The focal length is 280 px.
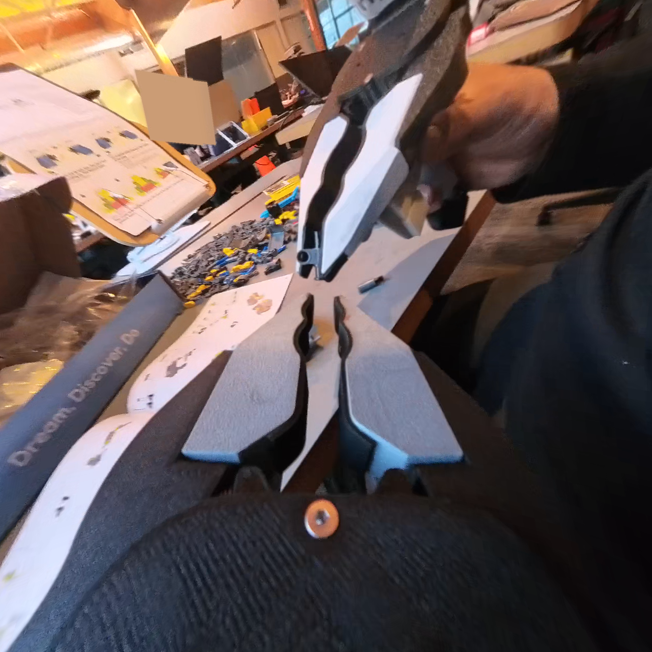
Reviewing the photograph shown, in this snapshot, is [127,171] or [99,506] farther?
[127,171]

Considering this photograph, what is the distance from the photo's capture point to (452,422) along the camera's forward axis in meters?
0.072

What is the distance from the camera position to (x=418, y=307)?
0.765 feet

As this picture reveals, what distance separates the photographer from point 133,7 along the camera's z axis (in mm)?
4628

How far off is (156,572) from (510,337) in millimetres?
279

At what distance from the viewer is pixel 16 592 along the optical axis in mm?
162

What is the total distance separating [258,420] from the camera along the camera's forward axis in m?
0.072

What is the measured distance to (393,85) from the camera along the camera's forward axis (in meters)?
0.145

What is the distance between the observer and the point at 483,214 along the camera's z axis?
0.955 ft

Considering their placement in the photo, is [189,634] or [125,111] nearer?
[189,634]

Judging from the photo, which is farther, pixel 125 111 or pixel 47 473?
pixel 125 111

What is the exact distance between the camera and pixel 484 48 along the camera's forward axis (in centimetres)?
51.2

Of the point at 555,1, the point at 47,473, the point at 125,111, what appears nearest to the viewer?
the point at 47,473

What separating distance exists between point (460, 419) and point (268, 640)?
0.189 feet

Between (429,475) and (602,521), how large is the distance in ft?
0.351

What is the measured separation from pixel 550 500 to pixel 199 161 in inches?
102.11

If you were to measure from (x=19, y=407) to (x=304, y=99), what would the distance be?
13.048 feet

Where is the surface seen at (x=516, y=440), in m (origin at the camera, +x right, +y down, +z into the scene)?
(0.114, 0.068, 0.168)

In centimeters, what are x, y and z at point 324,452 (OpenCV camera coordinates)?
(-0.1, 7.8, 17.4)

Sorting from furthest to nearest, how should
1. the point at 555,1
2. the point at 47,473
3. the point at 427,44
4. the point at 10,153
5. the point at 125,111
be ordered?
1. the point at 125,111
2. the point at 555,1
3. the point at 10,153
4. the point at 47,473
5. the point at 427,44

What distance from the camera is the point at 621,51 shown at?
0.152 metres

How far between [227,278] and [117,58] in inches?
287.68

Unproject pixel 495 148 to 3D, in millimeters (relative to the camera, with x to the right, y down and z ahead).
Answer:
(106, -111, 174)
